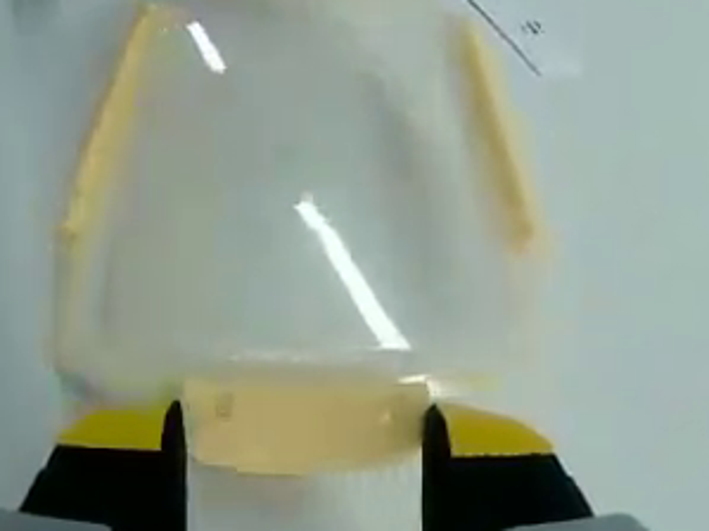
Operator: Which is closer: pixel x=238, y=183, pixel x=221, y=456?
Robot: The nearer one is pixel x=221, y=456.
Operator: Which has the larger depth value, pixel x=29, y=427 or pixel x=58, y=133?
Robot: Pixel x=58, y=133 is farther.
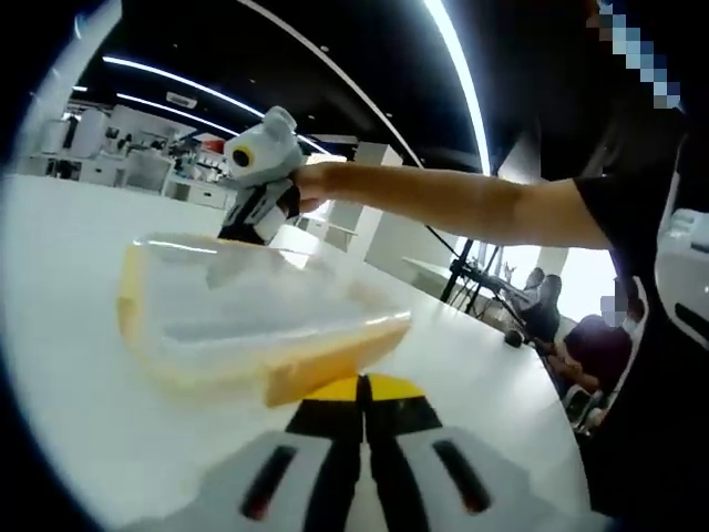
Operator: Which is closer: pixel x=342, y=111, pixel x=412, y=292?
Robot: The nearer one is pixel x=412, y=292.
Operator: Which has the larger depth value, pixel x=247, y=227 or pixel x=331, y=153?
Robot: Pixel x=331, y=153 is farther.
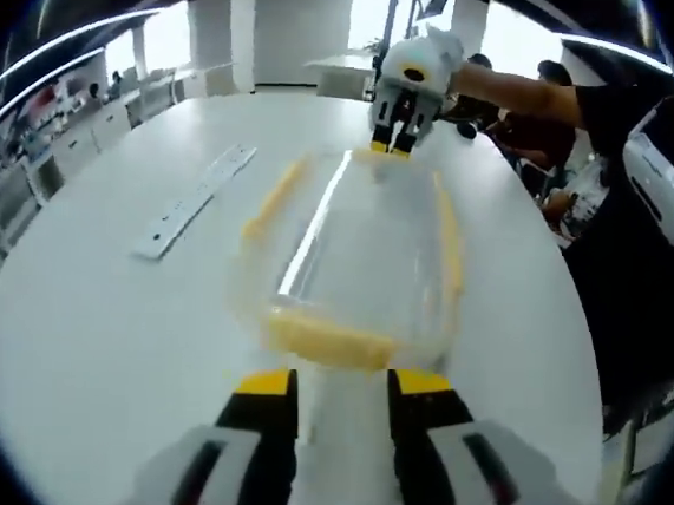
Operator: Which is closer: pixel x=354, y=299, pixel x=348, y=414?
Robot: The nearer one is pixel x=348, y=414.
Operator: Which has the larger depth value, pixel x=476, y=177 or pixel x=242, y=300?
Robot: Pixel x=476, y=177 is farther.
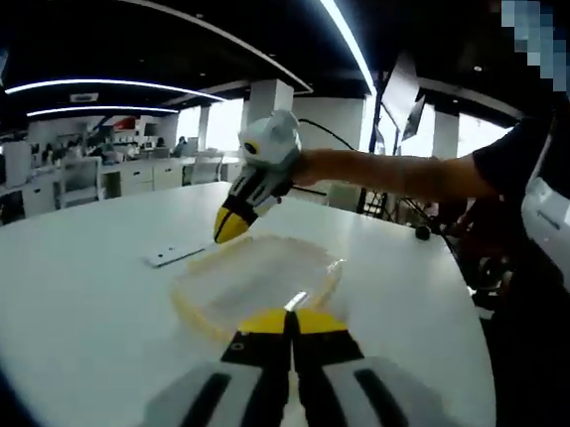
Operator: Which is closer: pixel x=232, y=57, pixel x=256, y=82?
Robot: The nearer one is pixel x=232, y=57.
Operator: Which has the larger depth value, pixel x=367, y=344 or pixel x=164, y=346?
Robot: Pixel x=367, y=344 is farther.
